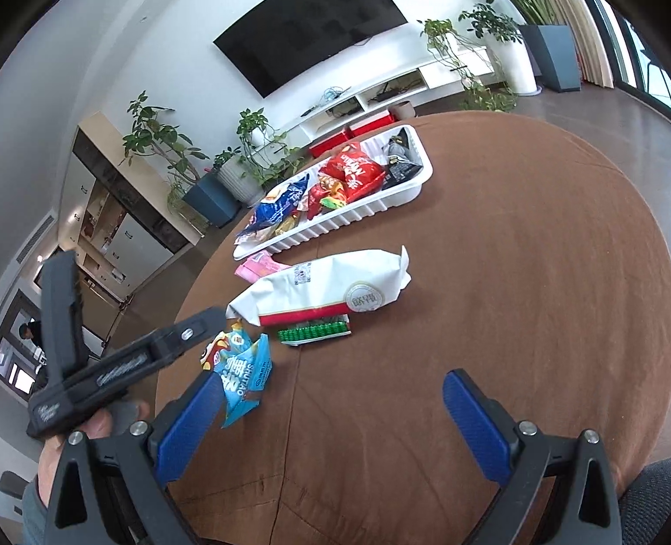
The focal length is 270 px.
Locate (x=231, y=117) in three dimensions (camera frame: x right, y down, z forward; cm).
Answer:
(-97.1, -149.2, 208.2)

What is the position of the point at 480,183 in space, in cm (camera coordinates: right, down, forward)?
(14.9, -9.5, 23.7)

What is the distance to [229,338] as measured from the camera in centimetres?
21.3

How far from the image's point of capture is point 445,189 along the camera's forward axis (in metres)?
0.261

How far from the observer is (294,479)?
5.53 inches

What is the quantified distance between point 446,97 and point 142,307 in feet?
13.847

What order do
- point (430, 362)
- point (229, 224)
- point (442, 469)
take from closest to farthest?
point (442, 469), point (430, 362), point (229, 224)

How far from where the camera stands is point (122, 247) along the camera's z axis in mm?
3089

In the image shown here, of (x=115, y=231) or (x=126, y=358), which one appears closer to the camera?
(x=126, y=358)

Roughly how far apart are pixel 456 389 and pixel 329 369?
0.120 m

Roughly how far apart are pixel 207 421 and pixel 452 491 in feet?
0.407

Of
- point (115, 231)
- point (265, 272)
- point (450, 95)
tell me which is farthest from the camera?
point (115, 231)

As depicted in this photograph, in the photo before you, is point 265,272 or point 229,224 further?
point 229,224

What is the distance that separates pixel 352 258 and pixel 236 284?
0.261 m

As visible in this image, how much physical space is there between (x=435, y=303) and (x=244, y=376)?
6.06 inches

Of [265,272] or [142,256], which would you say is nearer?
[265,272]

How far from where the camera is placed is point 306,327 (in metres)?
0.212

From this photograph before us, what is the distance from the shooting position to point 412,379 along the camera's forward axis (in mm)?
153

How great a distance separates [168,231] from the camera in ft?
9.435

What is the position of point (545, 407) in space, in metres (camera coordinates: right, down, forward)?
(0.111, 0.067, 0.094)

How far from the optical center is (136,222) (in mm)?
2759

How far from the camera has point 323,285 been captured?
19.8cm

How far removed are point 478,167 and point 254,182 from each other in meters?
2.369
